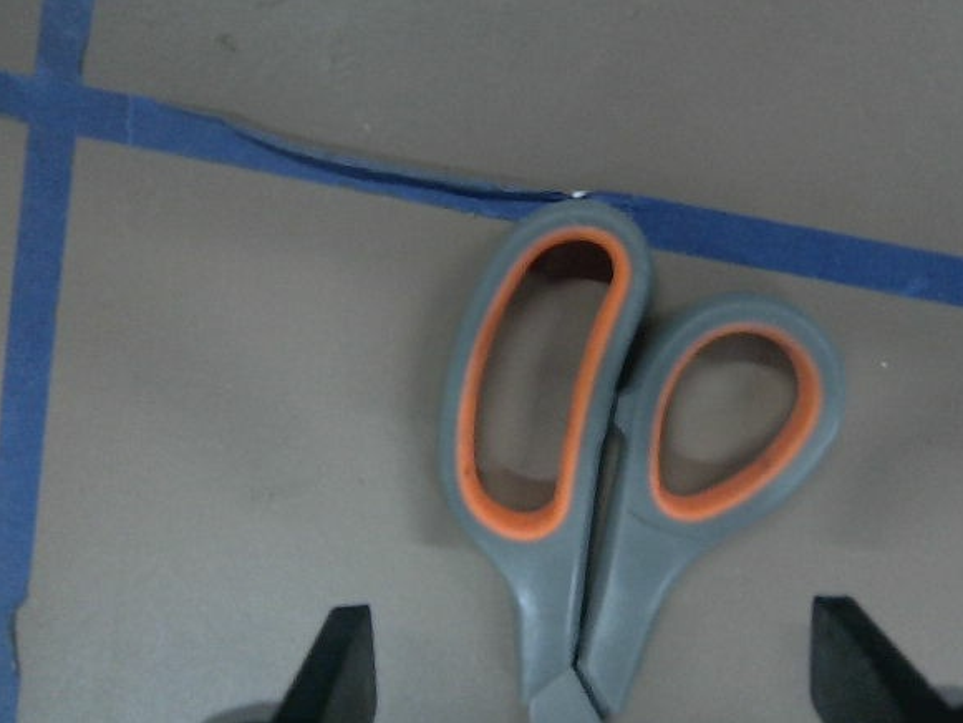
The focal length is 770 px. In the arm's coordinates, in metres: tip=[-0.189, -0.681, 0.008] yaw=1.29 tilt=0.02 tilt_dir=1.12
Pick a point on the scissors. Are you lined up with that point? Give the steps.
Scissors: at (580, 649)
Going straight down, the gripper lands at: (587, 619)
Gap right in the picture ≈ -0.002 m
Gap up in the picture ≈ -0.008 m
Picture right, in the arm's axes = (cos(yaw), sin(yaw)) = (cos(1.29), sin(1.29)) = (0.277, 0.961)
Picture up, in the arm's axes = (-sin(yaw), cos(yaw)) = (-0.961, 0.277)
Move = gap right × picture right + gap up × picture up = -0.002 × (0.277, 0.961) + (-0.008) × (-0.961, 0.277) = (0.007, -0.004) m
New position = tip + move = (-0.189, -0.681) + (0.007, -0.004) = (-0.182, -0.685) m
Distance to move = √(0.007² + (-0.004)²) = 0.008 m
Lined up (within 0.02 m)? 0.008 < 0.02, so yes
